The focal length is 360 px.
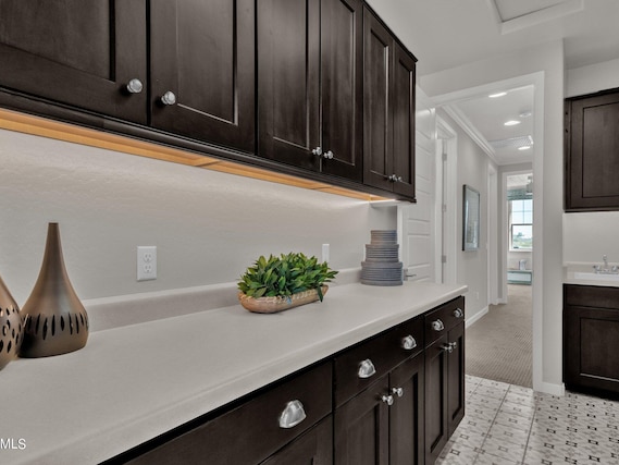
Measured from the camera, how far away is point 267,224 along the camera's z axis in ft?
5.37

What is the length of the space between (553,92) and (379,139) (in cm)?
185

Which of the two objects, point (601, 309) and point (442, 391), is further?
point (601, 309)

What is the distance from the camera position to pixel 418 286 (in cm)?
208

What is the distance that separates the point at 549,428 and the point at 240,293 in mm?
2227

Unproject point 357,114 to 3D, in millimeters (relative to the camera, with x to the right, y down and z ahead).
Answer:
(218, -540, 1670)

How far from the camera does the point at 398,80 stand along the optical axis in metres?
2.05

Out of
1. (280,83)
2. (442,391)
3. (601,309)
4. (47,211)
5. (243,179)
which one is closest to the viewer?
(47,211)

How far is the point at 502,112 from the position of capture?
4.27 metres

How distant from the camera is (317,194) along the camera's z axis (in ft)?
6.38

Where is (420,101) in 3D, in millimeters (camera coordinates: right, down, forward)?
(736, -871, 2439)

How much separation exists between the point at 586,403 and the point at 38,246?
3.39 metres

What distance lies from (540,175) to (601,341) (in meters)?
1.27

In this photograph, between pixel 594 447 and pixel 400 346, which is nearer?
pixel 400 346

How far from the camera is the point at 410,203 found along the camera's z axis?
7.65ft

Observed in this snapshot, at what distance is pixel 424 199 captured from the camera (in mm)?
2659

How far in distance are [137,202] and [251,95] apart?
498mm

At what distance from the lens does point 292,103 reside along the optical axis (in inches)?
51.0

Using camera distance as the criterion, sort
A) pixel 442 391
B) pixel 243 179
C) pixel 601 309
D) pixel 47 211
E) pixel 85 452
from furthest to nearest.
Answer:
pixel 601 309, pixel 442 391, pixel 243 179, pixel 47 211, pixel 85 452

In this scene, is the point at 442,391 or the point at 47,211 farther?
the point at 442,391

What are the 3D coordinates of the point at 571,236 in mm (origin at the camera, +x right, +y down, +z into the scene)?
(2399, 39, 3408)

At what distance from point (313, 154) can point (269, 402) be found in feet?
2.99

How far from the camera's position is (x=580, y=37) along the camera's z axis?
107 inches
